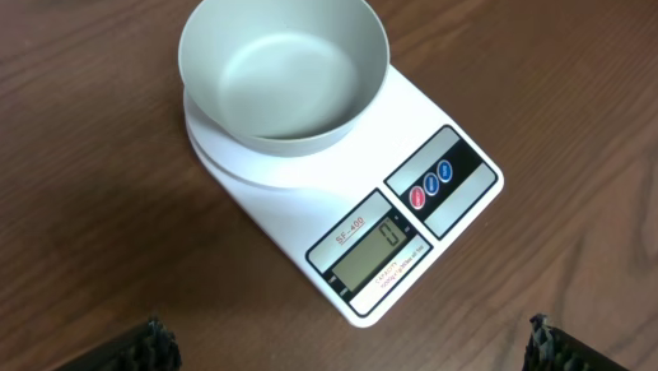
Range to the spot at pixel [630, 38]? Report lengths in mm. It's roughly 359 mm from the lens.
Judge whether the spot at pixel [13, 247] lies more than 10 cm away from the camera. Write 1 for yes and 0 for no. 1
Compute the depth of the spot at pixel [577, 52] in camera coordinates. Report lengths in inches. Close to 13.8 in.
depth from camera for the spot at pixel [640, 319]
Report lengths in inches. Its depth is about 10.6 in.
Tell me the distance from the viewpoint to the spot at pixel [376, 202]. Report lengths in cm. 27.5 cm, roughly.
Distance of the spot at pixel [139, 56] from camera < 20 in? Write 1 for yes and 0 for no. 1
